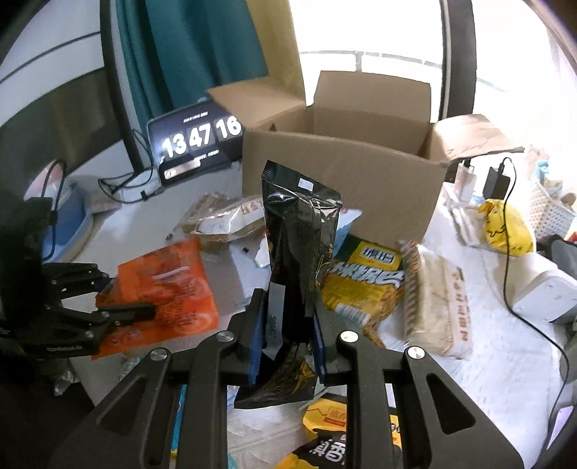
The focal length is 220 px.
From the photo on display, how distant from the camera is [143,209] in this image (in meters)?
0.397

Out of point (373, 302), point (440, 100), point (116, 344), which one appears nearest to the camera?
point (116, 344)

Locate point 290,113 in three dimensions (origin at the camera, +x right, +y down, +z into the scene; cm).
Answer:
(1.1, -23.6, 37.7)

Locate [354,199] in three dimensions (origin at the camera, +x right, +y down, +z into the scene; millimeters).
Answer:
(79, -44, 245)

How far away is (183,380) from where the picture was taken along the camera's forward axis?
0.061 m

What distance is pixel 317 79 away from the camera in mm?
410

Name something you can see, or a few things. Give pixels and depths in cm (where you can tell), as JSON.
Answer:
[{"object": "open cardboard box", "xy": [343, 170], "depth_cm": 23.9}, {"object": "black snack pouch", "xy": [299, 235], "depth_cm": 9.7}, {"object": "cracker pack", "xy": [436, 296], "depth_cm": 17.3}, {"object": "white basket", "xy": [552, 213]}, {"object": "yellow bag", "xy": [517, 233]}]

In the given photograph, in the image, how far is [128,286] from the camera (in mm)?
159

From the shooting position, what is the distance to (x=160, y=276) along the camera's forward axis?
6.72 inches

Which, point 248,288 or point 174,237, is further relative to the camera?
point 174,237

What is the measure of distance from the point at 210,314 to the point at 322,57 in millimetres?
2011

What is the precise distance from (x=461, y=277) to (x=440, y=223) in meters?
0.132

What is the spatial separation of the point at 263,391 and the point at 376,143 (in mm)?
467

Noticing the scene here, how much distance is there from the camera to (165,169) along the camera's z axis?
437mm

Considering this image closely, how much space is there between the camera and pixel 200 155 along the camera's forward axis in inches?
17.91

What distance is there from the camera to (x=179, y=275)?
0.175m

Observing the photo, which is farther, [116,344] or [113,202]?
[113,202]

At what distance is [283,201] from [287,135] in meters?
0.195
